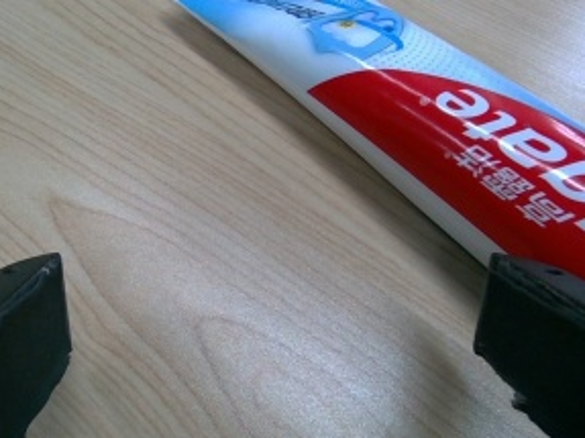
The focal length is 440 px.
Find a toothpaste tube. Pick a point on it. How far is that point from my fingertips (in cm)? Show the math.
Where the fingertips would meet: pixel (266, 269), depth ≈ 11.2 cm
Toothpaste tube: pixel (524, 186), depth ≈ 9.5 cm
Forward = object depth - fingertip depth = 9.5 - 11.2 = -1.7 cm
Right of the fingertips ≈ 5.5 cm
Down from the fingertips ≈ -1.9 cm
Total distance = sqrt(forward^2 + right^2 + down^2) = sqrt((-1.7)^2 + 5.5^2 + (-1.9)^2) = 6.1 cm
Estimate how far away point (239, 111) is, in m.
0.148
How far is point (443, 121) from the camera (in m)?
0.106
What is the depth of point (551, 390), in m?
0.071
